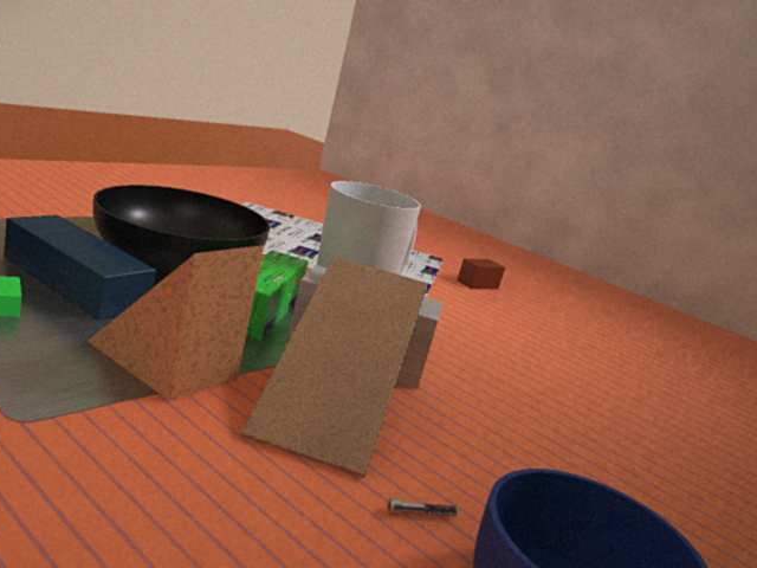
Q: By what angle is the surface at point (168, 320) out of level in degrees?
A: 90
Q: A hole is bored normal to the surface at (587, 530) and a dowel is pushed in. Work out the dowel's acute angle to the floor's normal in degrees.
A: 83
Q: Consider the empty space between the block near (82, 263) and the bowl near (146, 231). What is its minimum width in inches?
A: 0.6
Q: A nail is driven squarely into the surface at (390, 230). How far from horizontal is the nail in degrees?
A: 2
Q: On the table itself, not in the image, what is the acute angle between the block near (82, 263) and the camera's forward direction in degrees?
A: 60
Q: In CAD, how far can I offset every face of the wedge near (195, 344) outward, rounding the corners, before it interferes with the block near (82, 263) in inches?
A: 1.0
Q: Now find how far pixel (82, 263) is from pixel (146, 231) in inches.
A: 3.0
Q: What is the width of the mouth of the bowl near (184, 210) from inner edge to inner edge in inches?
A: 6.6
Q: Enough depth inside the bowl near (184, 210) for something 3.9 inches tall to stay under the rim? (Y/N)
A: N
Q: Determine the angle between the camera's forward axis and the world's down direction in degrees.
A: 72
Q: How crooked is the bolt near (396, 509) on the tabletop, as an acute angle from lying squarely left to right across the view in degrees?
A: 14
